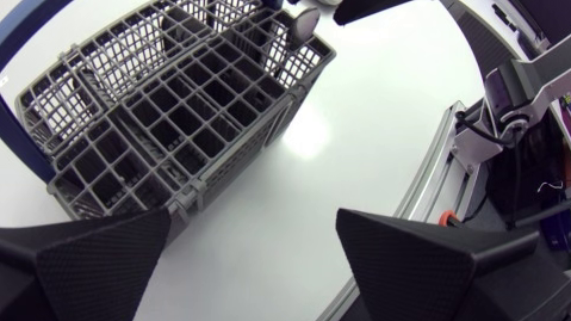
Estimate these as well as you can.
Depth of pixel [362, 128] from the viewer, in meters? 0.338 metres
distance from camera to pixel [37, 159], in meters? 0.094 metres
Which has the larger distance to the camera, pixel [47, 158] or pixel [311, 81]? pixel [311, 81]
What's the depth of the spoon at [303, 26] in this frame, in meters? 0.183 metres
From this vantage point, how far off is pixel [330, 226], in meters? 0.280 metres
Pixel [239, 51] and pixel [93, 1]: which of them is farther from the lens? pixel [93, 1]
